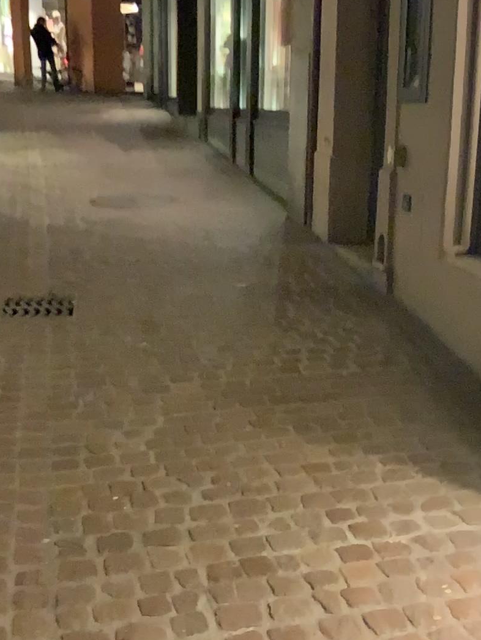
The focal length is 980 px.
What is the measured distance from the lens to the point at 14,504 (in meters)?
2.80

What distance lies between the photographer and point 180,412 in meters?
3.50

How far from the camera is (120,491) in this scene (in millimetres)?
2895

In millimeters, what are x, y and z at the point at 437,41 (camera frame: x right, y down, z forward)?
(841, -1188, 4351)

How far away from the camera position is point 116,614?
227cm

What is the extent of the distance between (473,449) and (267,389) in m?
0.87

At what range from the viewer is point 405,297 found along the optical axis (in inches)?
189

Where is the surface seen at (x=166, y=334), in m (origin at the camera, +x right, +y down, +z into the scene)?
(-0.33, 0.07, 4.40)

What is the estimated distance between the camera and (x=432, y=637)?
2169 millimetres

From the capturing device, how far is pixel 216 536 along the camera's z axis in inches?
104

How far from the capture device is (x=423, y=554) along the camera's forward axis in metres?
2.52

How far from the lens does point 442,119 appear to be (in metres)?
4.39

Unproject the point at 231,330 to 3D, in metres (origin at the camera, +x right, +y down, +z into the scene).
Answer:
(-0.04, 0.05, 4.45)
